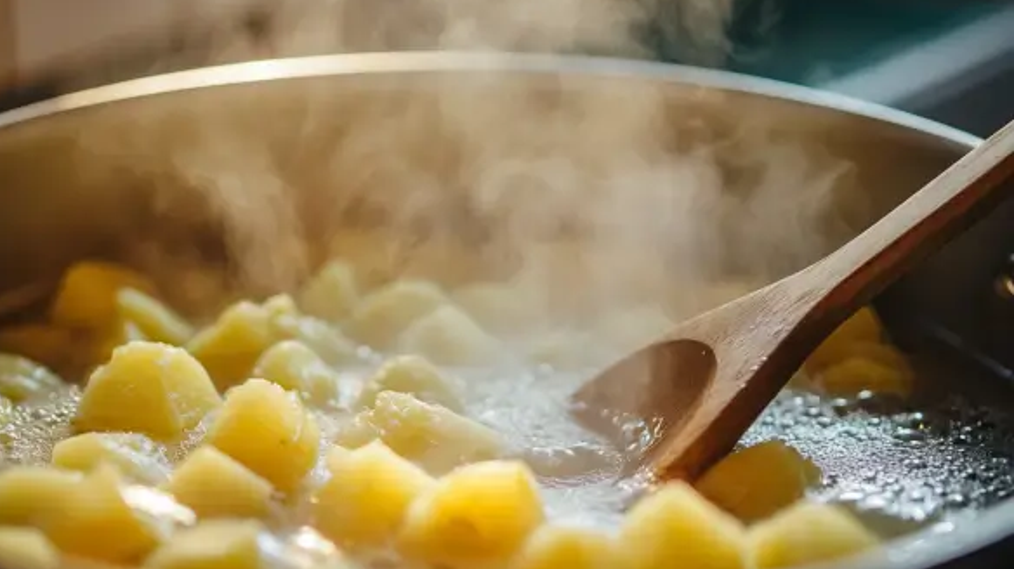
For this image, determine the depth of the diced potato cube at pixel [422, 432]. (Unit: centimeters)
Answer:
Around 60.7 cm.
Could you work out the distance between the diced potato cube at pixel [422, 432] and pixel [740, 188]? (Unit: centimeters)
Answer:
Around 18.0 cm.
What's the range from the camera to pixel [740, 188]? (Unit: centimeters)
Answer:
Around 74.4 cm.
Tell me the distance between pixel [730, 464] and pixel [111, 134]. (Unit: centimeters)
Answer:
Around 22.3 cm.
Estimate how far from the lens pixel [111, 134] is. (Unit: centimeters)
Answer:
Around 71.7 cm.
In this photo, does pixel [869, 351] lie less than 120 cm from the point the shot was taken from? Return a boolean.
Answer:
True
